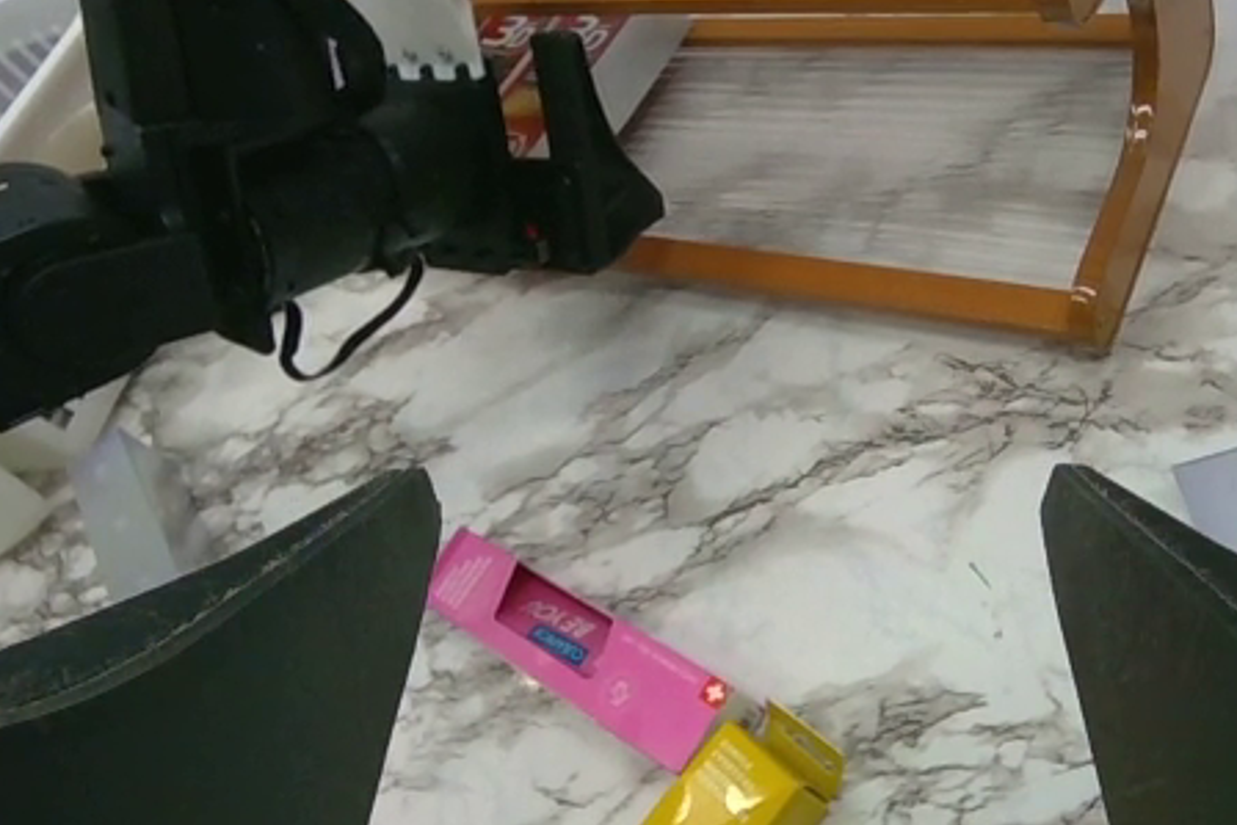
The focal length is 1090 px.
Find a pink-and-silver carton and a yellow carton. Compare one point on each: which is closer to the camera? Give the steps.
Pink-and-silver carton: at (644, 691), depth ≈ 40.4 cm
Yellow carton: at (755, 793), depth ≈ 36.4 cm
Comparison: 36.4 < 40.4
Closer: yellow carton
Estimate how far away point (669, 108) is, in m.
0.658
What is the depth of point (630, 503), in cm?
50.0
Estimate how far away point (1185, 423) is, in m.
0.418
